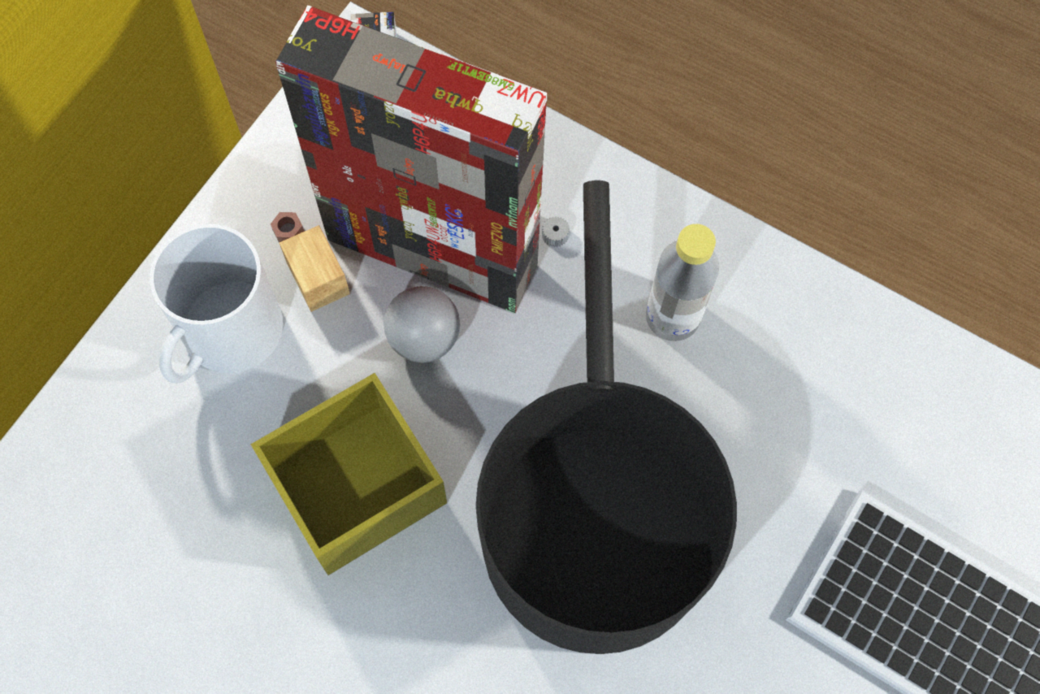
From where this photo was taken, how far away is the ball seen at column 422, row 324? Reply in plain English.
About 108.7 cm from the camera.
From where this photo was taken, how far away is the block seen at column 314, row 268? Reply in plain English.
About 112.7 cm from the camera.
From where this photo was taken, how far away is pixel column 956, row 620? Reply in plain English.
About 104.8 cm from the camera.
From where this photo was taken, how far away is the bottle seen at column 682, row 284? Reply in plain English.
About 104.7 cm from the camera.
